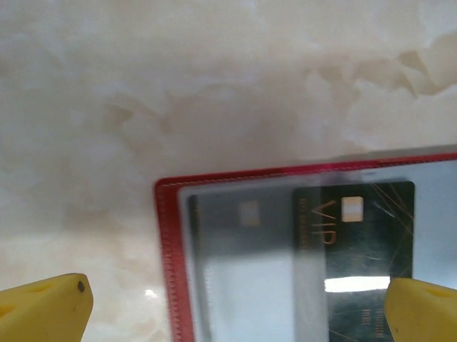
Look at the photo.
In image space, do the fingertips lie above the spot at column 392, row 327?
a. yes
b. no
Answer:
a
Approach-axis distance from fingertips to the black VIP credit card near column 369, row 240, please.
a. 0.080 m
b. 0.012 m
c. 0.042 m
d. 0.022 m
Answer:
c
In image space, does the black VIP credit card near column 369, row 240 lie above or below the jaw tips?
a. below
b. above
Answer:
b
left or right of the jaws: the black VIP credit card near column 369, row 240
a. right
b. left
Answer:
a
